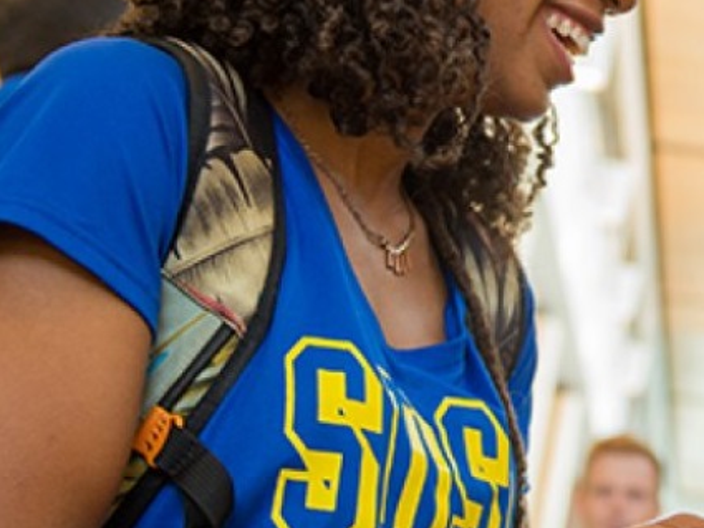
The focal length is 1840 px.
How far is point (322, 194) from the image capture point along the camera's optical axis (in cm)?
182

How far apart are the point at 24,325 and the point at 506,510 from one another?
62 cm

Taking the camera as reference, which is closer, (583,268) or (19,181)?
(19,181)

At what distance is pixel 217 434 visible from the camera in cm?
156

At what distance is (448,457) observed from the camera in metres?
1.76

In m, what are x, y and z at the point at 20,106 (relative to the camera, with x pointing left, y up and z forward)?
(0.27, 0.13, 1.57)

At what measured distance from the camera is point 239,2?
71.0 inches

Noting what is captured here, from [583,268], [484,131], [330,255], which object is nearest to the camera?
[330,255]

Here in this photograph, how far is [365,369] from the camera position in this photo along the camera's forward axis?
5.47ft

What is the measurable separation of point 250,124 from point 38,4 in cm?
134

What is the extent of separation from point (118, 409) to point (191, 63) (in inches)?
14.3

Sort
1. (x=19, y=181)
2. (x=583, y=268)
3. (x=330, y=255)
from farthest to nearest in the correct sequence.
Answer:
(x=583, y=268) → (x=330, y=255) → (x=19, y=181)

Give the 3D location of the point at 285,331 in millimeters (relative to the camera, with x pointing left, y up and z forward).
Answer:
(55, -58, 1613)

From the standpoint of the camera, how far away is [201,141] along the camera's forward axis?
1.63 meters

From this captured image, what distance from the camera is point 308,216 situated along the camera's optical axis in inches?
69.1

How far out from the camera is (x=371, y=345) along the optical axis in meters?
1.71

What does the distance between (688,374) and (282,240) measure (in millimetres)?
16663

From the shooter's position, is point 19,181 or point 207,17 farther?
point 207,17

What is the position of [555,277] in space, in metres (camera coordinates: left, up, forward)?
(-1.18, -0.08, 10.74)

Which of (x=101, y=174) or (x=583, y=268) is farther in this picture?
(x=583, y=268)

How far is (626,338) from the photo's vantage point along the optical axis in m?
14.9

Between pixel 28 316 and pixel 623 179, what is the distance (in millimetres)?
10732

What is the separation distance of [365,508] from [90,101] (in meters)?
0.41
